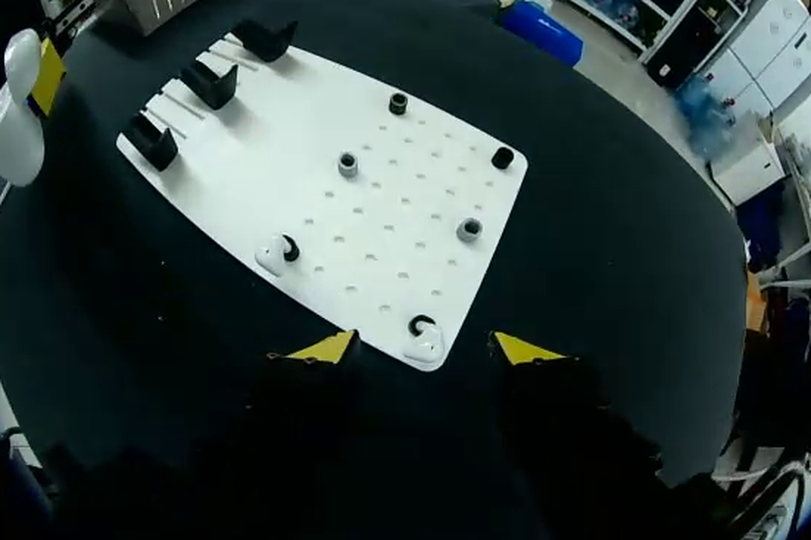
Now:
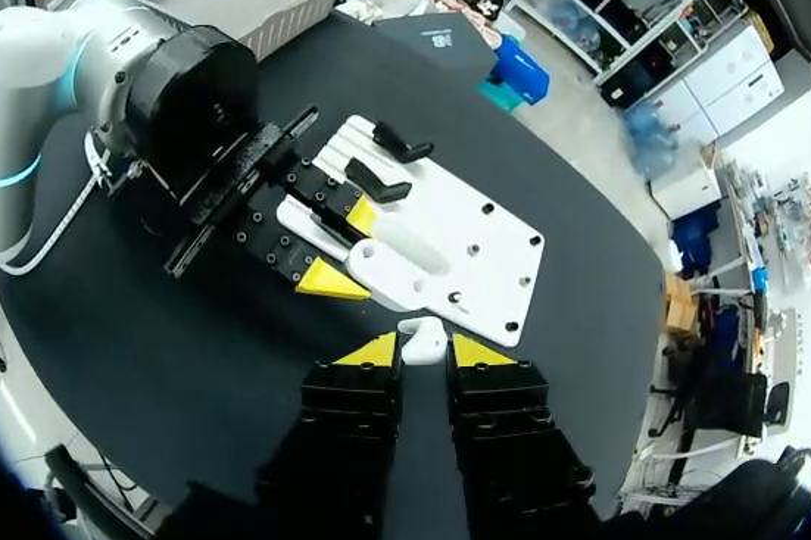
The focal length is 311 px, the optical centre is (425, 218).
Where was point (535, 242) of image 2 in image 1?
[502, 160]
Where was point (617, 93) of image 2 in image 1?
[665, 70]
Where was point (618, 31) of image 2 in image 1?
[655, 2]
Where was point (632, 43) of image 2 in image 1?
[671, 14]
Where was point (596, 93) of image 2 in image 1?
[644, 72]
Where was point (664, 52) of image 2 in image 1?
[706, 20]
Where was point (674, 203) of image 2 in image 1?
[737, 187]
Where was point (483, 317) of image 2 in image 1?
[356, 291]
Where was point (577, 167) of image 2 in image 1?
hidden
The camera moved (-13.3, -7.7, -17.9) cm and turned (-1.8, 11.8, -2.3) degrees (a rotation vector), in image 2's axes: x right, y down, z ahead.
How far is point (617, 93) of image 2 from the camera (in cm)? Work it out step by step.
Same point in image 1: (665, 70)
Lens distortion: too large to triangulate
Depth by eye: about 241.5 cm
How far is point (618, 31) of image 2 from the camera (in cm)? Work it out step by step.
Same point in image 1: (655, 2)
Lens distortion: too large to triangulate
Depth by eye: about 210.4 cm
